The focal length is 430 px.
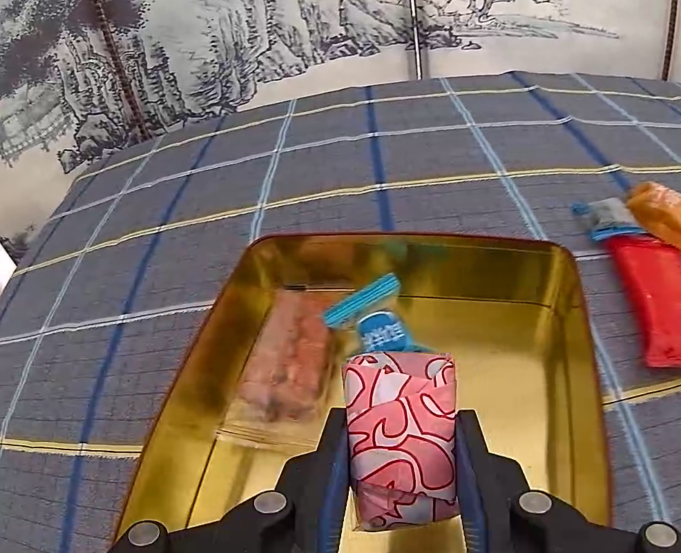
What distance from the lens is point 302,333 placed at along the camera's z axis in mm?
225

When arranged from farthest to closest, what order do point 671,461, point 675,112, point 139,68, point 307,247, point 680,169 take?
1. point 139,68
2. point 675,112
3. point 680,169
4. point 307,247
5. point 671,461

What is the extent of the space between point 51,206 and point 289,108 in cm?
59.0

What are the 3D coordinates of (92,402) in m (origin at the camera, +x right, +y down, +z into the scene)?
(-0.171, 0.079, 0.245)

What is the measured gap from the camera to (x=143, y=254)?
0.36 metres

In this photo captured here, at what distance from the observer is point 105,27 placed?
54.5 cm

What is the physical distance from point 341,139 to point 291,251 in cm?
23.6

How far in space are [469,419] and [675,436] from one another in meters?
0.14

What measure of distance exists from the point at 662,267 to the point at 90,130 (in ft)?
2.81

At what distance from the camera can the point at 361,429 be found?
10.6 cm

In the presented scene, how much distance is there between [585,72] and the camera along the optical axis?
0.62m

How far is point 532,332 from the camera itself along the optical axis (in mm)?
216

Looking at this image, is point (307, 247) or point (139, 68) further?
point (139, 68)

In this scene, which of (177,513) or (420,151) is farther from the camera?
(420,151)

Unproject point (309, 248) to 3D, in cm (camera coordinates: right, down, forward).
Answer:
(-1.8, -1.6, 24.1)

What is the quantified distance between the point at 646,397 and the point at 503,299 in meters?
0.10

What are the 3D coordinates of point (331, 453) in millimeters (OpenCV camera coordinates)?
(-3, 41, 93)

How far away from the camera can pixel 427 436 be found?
0.10 metres

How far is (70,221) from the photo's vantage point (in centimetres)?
46.6

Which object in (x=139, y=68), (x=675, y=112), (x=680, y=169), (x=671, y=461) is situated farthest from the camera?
(x=139, y=68)

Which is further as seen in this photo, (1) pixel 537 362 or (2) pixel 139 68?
(2) pixel 139 68

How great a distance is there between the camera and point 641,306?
0.659 ft

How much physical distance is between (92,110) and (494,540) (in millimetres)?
836
